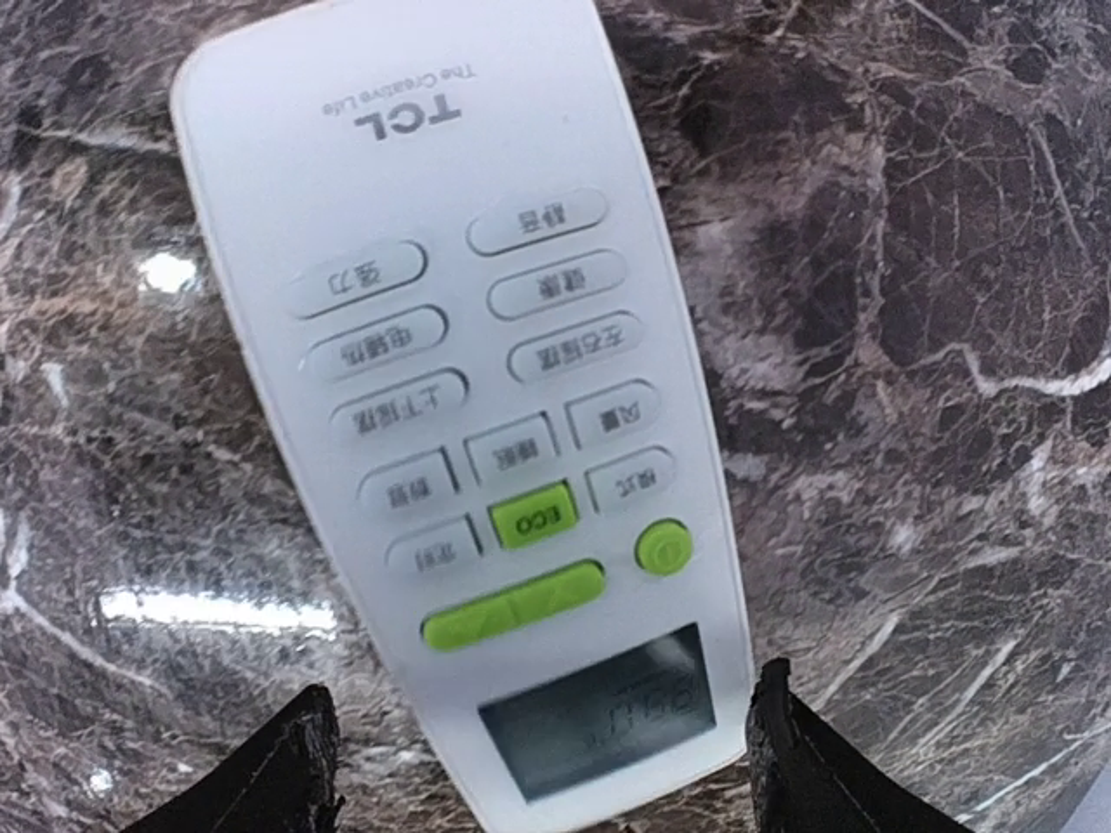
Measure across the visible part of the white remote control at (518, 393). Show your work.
Physical size ~ 5.0 cm
Opposite edges: (288, 464), (693, 339)
Size in pixels = sqrt((693 - 288)**2 + (464 - 339)**2) = 424 px
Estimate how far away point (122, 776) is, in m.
0.111
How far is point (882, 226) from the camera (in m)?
0.087
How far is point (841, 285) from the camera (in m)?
0.090
